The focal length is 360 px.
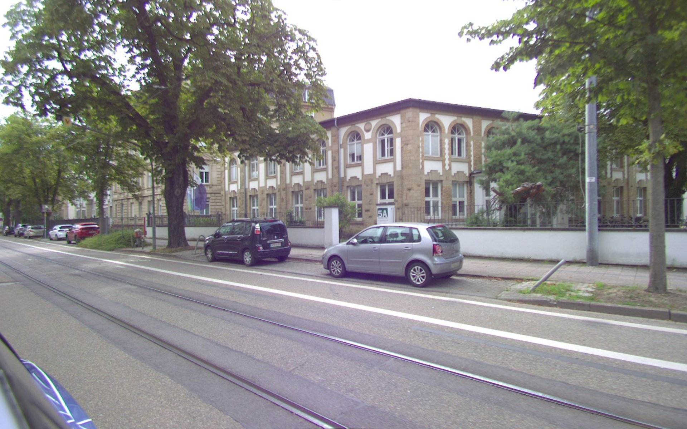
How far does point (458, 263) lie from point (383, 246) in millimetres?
1779

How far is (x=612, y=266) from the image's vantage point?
9.36m

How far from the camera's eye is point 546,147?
1590 cm

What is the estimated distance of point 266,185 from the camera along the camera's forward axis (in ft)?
96.3

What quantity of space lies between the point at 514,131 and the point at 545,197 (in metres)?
3.57

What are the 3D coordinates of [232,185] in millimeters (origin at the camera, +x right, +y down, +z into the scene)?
(-9749, -2525, 32736)

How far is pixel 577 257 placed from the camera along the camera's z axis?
33.4 feet

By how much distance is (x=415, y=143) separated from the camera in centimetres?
2056

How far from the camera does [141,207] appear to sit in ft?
152

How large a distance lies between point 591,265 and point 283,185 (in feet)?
70.7

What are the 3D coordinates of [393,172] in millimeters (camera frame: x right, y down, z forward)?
(3314, -2362, 21293)

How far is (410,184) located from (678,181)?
488 inches

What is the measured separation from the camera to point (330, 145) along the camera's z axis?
2464 centimetres

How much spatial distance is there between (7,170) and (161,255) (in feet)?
97.4

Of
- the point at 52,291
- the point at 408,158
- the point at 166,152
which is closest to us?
the point at 52,291

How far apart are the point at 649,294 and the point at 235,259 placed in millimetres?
11235

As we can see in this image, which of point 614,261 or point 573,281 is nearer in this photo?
point 573,281

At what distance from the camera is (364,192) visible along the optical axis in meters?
22.7

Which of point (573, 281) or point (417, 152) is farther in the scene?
point (417, 152)

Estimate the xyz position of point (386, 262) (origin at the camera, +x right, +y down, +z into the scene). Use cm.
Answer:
(117, 115, 855)

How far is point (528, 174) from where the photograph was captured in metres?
14.2

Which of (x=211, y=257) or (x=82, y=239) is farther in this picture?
(x=82, y=239)

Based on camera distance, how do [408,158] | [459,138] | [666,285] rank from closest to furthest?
[666,285] → [408,158] → [459,138]
